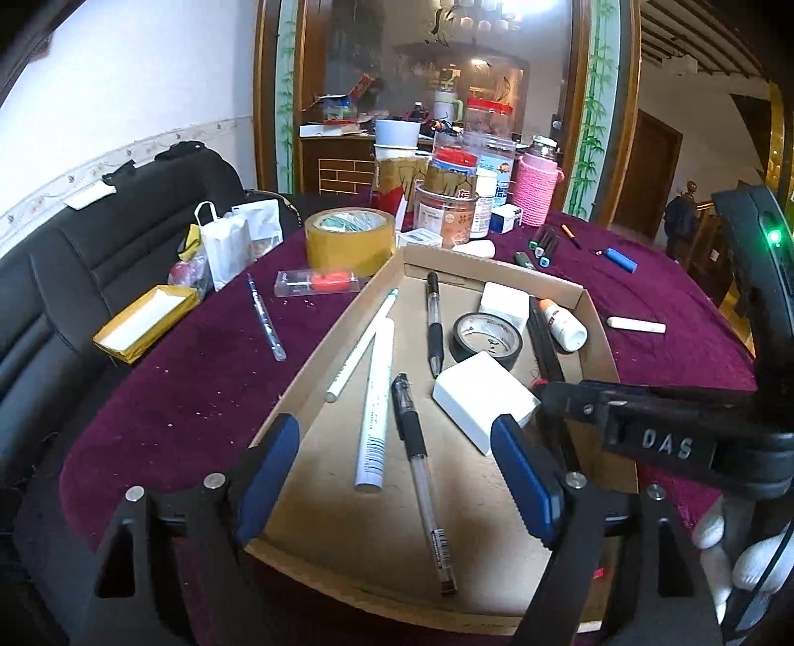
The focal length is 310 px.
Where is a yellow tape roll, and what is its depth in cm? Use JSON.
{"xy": [354, 238], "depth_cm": 30.9}
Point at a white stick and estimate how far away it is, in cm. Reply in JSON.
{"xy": [351, 362], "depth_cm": 22.5}
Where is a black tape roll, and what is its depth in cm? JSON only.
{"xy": [478, 330], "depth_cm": 26.2}
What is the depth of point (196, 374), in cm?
20.9
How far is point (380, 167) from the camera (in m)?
0.387
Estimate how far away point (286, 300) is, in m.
0.295
